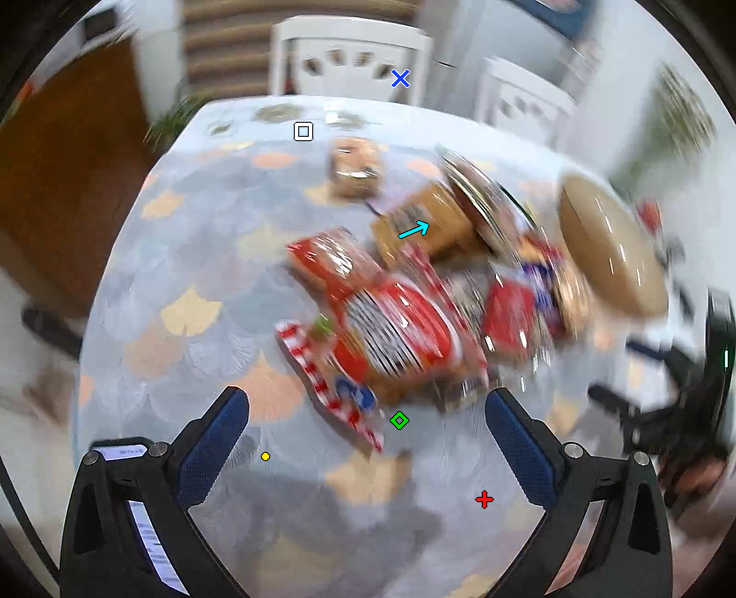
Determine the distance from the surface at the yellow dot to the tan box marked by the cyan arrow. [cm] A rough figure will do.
around 21 centimeters
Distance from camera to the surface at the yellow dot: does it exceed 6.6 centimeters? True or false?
true
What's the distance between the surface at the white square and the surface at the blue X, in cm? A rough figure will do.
around 38 centimeters
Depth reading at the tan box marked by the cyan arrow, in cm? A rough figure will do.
around 21 centimeters
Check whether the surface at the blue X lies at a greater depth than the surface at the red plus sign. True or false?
true
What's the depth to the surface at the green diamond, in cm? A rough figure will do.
around 19 centimeters
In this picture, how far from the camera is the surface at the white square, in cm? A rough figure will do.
around 35 centimeters
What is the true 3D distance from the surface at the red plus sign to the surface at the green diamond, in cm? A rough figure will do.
around 10 centimeters
